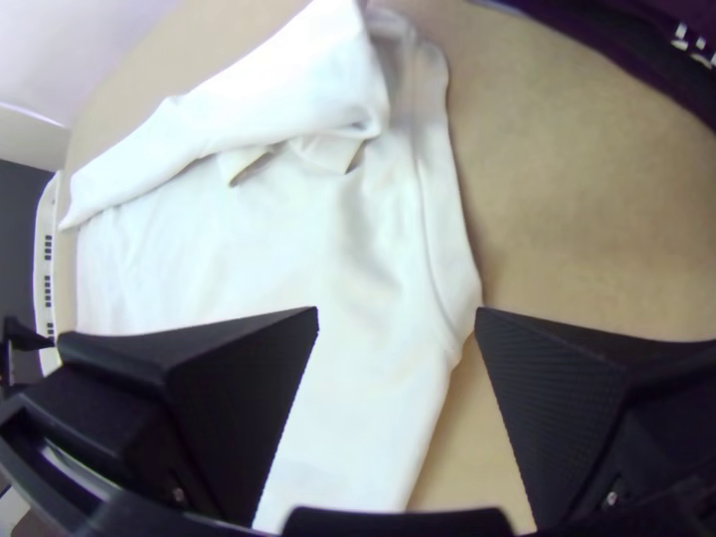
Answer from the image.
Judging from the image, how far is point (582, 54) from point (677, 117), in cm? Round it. 7 cm.
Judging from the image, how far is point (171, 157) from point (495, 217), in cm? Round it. 28 cm.
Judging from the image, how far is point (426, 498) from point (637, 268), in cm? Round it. 18 cm.
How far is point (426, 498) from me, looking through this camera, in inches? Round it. 7 in.
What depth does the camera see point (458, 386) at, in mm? 170 mm.
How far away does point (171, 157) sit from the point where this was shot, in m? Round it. 0.27 m.
